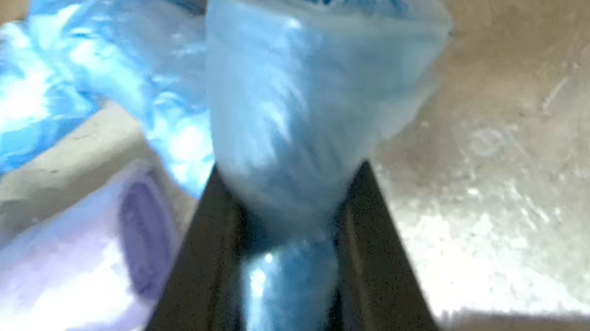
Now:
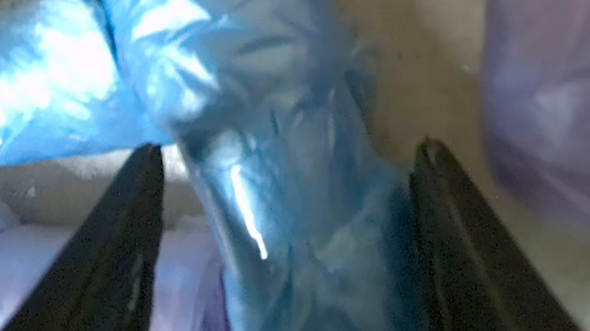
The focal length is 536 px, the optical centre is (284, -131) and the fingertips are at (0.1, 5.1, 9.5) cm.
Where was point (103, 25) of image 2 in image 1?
[34, 47]
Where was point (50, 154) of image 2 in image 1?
[26, 150]
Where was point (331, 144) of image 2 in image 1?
[156, 19]
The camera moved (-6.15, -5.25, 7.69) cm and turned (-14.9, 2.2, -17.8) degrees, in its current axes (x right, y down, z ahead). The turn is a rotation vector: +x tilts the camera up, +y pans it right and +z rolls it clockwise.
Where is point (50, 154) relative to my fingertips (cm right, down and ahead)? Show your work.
Same point in image 1: (26, 150)
Lens distortion: small
Corrected for the turn = (26, 150) rotated by (14.9, -2.2, 17.8) degrees = (-28, -91)
Parallax in y = -91 - 154 = -245 px
Pixels from centre = -91 - (-131) = 40 px
Depth = (focal length * move down - pixels from centre * move ahead) / parallax = (536 * (-5.25) - 40 * 7.69) / (-245) = (-2814 - 307.6) / (-245) = -3121.6 / (-245) = 12.7 cm
Right of the camera ≈ -5.6 cm
Down from the camera ≈ 6.3 cm
From the fingertips = (right, down, depth) - fingertips = (-5.6, 6.3, 12.7) - (0.1, 5.1, 9.5) = (-5.7, 1.2, 3.2) cm
Is that point where the fingertips would close? no
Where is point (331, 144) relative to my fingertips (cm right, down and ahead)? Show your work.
Same point in image 1: (156, 19)
Lens distortion: small
Corrected for the turn = (156, 19) rotated by (14.9, -2.2, 17.8) degrees = (120, -169)
Parallax in y = -169 - 144 = -313 px
Pixels from centre = -169 - (-131) = -38 px
Depth = (focal length * move down - pixels from centre * move ahead) / parallax = (536 * (-5.25) - (-38) * 7.69) / (-313) = (-2814 - (-292.22)) / (-313) = -2521.78 / (-313) = 8.1 cm
Right of the camera ≈ 0.7 cm
Down from the camera ≈ 3.9 cm
From the fingertips = (right, down, depth) - fingertips = (0.7, 3.9, 8.1) - (0.1, 5.1, 9.5) = (0.6, -1.2, -1.4) cm
Is that point where the fingertips would close? maybe
